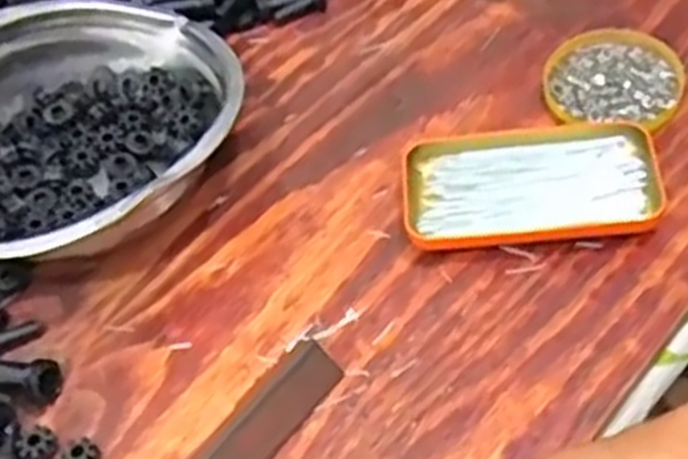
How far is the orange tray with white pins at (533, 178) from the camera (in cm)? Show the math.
Endpoints: (402, 199), (661, 175)
Actual span ≈ 14.8 cm
Apparent span = sqrt((661 - 402)^2 + (199 - 175)^2) = 260 px
Focal length ≈ 990 px
Distance = focal length * actual span / apparent span = 990 * 14.8 / 260 = 56.4 cm
